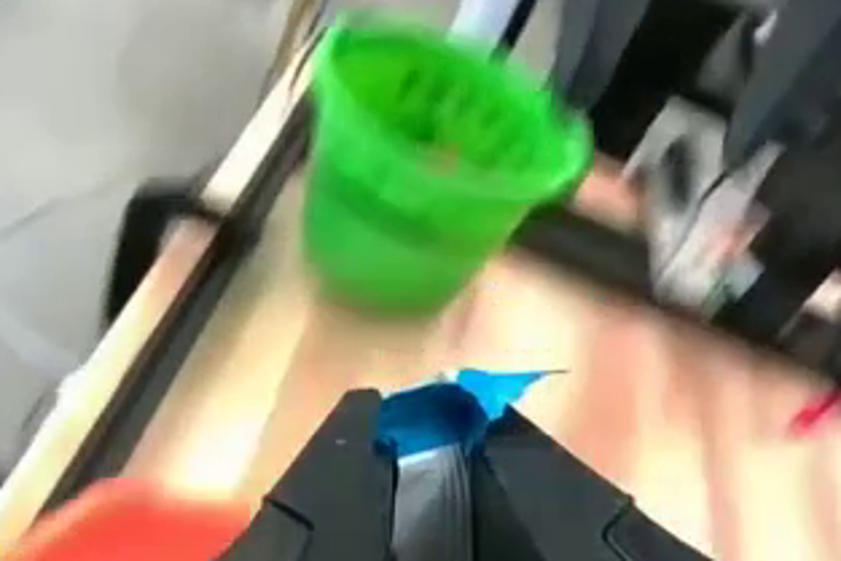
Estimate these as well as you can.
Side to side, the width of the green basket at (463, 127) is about 14.7 cm.
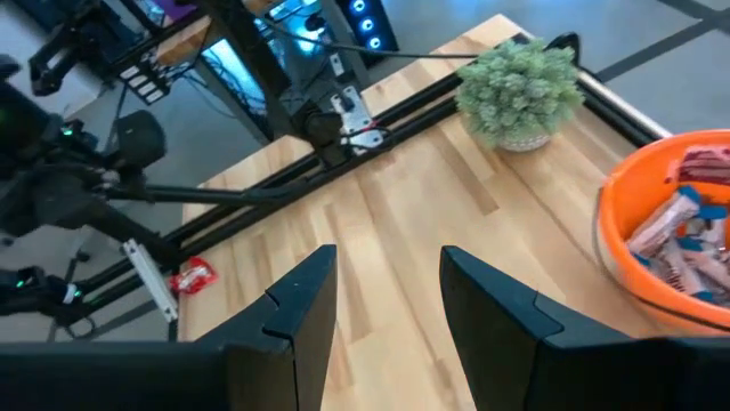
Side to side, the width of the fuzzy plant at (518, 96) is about 14.5 cm.
